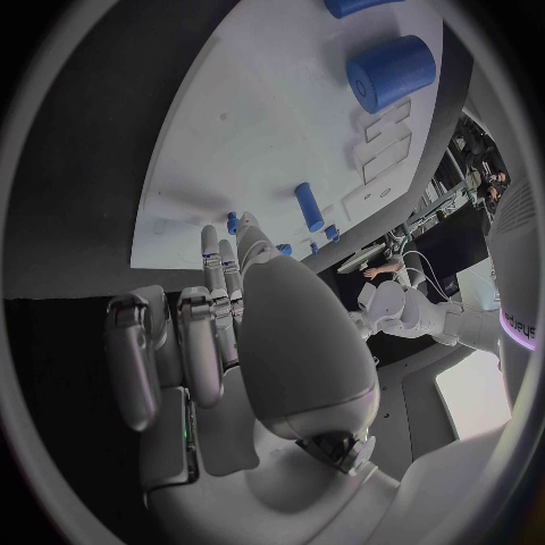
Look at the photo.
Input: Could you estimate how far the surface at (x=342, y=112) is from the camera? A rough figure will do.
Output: approx. 9 cm
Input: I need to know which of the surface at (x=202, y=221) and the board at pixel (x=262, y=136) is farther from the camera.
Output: the surface at (x=202, y=221)
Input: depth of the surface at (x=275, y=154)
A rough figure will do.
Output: approx. 10 cm
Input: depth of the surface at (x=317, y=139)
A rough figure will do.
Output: approx. 11 cm
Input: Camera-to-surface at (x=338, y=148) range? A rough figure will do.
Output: approx. 12 cm
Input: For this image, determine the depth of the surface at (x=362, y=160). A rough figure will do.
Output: approx. 12 cm
